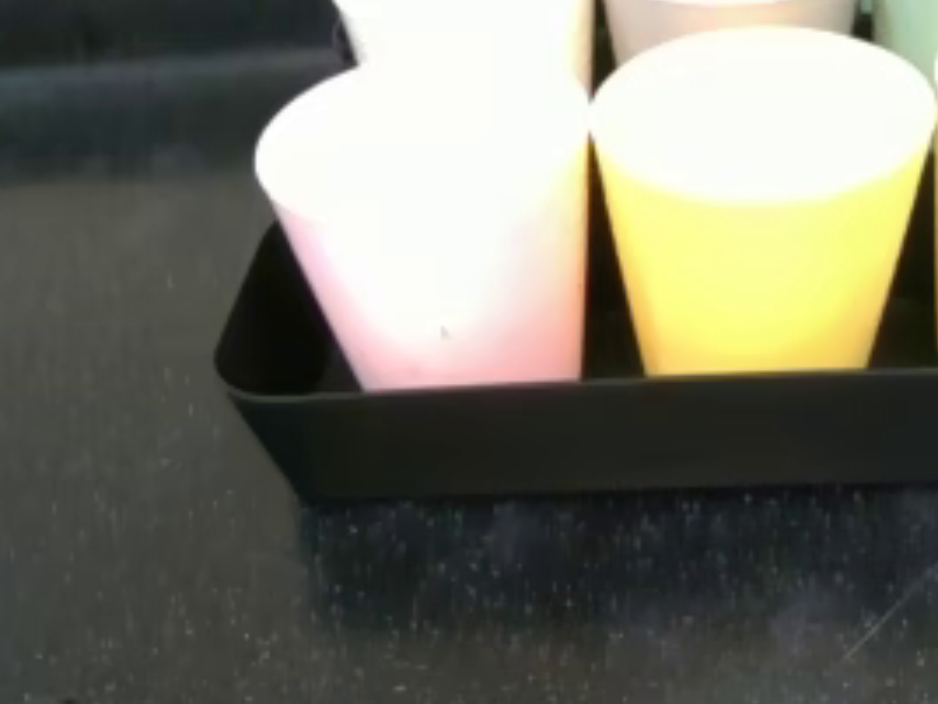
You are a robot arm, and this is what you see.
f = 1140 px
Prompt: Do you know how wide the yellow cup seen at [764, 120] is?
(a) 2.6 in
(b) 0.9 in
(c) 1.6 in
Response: a

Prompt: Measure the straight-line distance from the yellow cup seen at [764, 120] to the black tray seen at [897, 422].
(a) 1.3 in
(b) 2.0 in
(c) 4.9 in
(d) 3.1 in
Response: d

